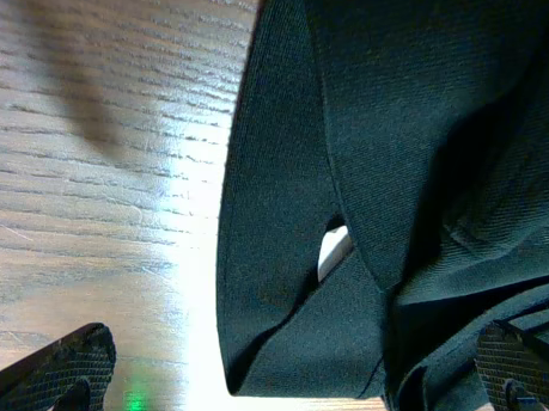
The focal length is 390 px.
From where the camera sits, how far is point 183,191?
12.7 cm

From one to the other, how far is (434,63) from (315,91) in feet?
0.10

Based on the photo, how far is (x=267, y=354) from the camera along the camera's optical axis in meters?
0.17

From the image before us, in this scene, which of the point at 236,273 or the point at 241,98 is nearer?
the point at 241,98

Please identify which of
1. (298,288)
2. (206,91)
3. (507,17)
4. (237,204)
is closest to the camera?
(507,17)

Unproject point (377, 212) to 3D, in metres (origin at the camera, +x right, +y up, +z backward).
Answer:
(0.034, -0.002, -0.125)

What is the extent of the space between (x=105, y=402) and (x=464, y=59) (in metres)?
0.22

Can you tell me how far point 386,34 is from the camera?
86 mm

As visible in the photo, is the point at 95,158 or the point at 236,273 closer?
the point at 95,158

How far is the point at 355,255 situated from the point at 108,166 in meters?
0.09

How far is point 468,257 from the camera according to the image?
0.11m

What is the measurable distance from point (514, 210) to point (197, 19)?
0.300ft

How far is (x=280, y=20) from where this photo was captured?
9.5 cm

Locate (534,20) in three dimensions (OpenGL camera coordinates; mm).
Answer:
(60, 43, -85)

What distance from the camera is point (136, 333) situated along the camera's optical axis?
170 mm

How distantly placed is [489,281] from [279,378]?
10.5cm

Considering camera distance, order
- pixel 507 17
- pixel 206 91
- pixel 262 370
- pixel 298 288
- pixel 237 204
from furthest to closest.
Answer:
pixel 262 370
pixel 298 288
pixel 237 204
pixel 206 91
pixel 507 17

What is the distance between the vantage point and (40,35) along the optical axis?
94 millimetres

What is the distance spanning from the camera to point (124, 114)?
109 millimetres

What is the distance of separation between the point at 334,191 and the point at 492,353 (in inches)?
2.46

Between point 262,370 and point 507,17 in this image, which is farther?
point 262,370

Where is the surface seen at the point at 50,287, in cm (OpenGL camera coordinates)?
(-8.2, -3.0, -14.6)

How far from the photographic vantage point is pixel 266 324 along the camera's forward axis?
16.7 cm
